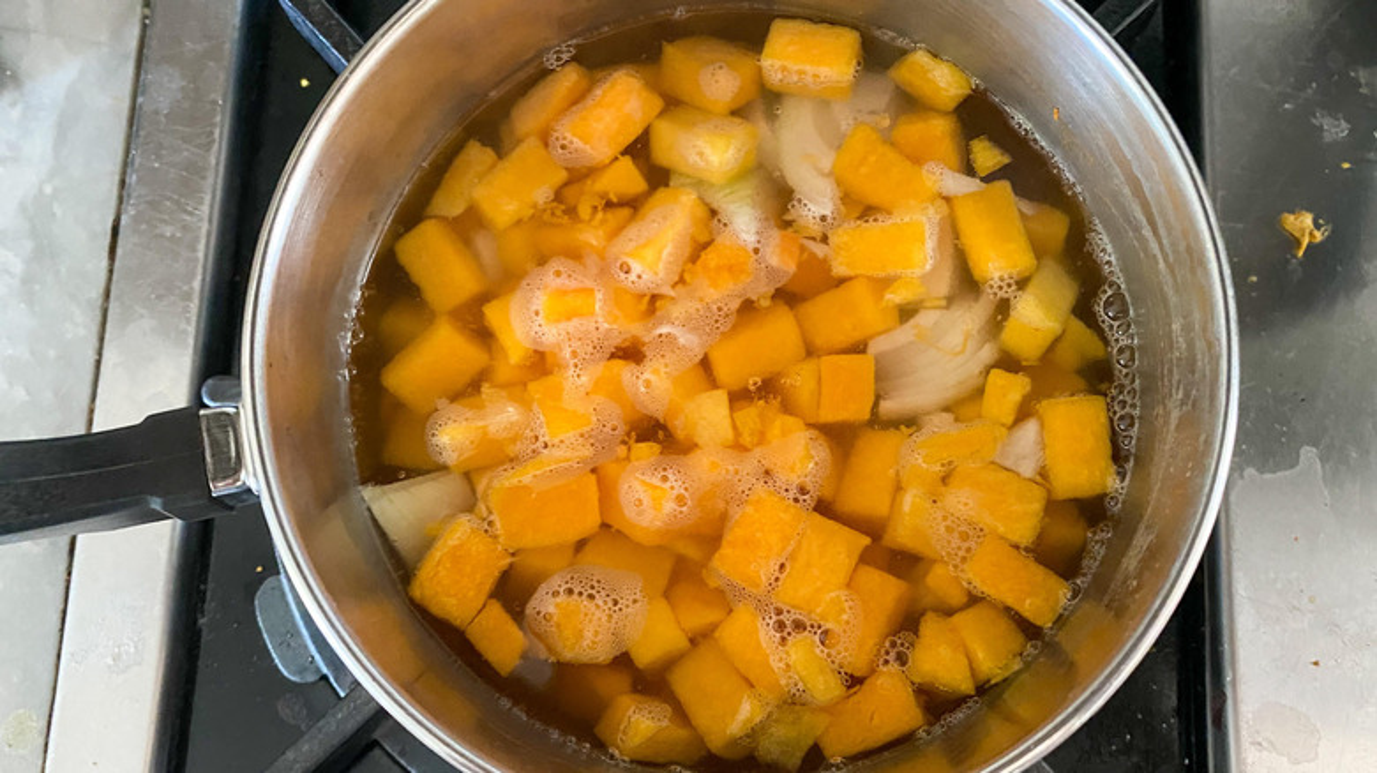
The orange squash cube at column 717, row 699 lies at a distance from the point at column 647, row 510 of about 5.1 centimetres.
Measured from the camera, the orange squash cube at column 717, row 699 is 36.7 centimetres away.
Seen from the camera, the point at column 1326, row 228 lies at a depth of 40.0 centimetres.
